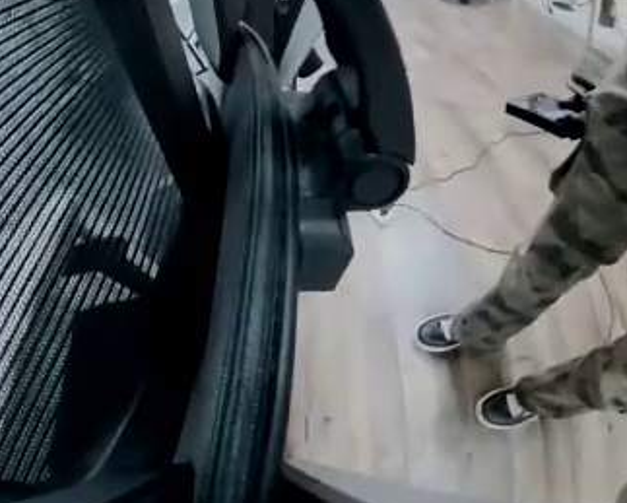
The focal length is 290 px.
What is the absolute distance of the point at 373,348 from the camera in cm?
92.0

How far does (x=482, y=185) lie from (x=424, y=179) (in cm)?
22.9

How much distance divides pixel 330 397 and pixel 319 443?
0.492 feet

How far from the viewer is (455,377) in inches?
32.17

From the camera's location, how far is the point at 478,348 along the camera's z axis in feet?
2.70

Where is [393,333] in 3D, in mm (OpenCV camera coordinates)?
(261, 250, 935)

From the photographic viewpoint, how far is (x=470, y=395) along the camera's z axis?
2.556ft

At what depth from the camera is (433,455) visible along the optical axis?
701 mm

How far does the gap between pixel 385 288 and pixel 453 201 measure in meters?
0.46

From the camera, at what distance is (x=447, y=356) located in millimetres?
858

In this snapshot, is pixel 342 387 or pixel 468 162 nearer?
pixel 342 387

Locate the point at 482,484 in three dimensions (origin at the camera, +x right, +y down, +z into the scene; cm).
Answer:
(50.7, 58.0, 62.8)

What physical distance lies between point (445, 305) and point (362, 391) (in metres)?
0.38

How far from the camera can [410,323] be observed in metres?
0.94

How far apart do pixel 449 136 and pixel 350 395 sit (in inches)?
47.13

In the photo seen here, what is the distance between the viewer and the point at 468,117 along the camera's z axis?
141.7 centimetres

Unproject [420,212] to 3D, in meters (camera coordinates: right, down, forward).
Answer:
(0.406, -0.154, 1.172)

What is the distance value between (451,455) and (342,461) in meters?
0.31

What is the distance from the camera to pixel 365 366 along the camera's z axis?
892mm

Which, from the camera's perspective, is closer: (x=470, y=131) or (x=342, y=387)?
(x=342, y=387)
